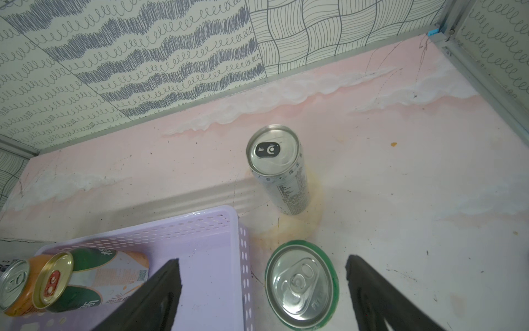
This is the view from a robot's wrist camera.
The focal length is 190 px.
**Question:** Please say distance from gripper finger tip until the lilac basket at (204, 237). In cm, please.
**Answer:** 24.5

**Question:** Give the two-axis move, ignoring depth, that centers the gripper on the silver-white can at (274, 151). In cm, please. Positive means right and up.
**Answer:** +1.1, +1.6

**Question:** my fingertips and the bright green can at (87, 277): how far apart (cm)?
**Answer:** 25.9

**Question:** I need the approach-axis distance from the fingertips to the silver-white can at (274, 151). In cm, please.
**Answer:** 10.3

